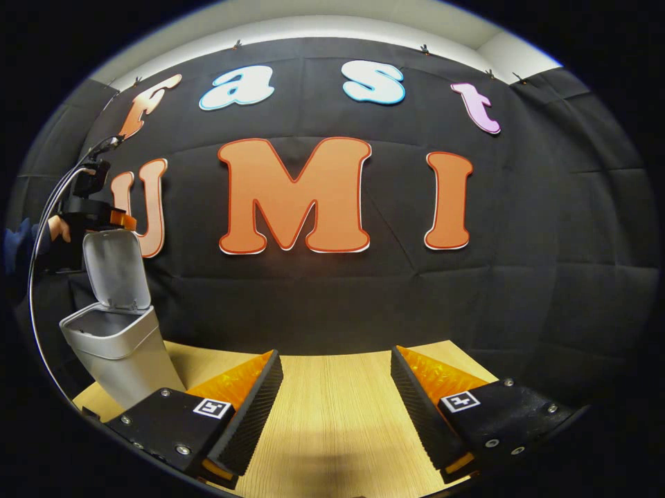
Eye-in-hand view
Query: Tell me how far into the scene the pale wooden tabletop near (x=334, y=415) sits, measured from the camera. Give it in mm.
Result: 410 mm.
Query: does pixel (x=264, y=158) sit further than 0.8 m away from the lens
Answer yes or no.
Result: No.
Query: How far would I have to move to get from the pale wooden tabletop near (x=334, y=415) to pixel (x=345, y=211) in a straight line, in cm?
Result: 61 cm.
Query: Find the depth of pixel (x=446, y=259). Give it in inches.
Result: 26 in.
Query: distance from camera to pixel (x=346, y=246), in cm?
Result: 61 cm.
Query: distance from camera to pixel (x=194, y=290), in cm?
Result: 57 cm.
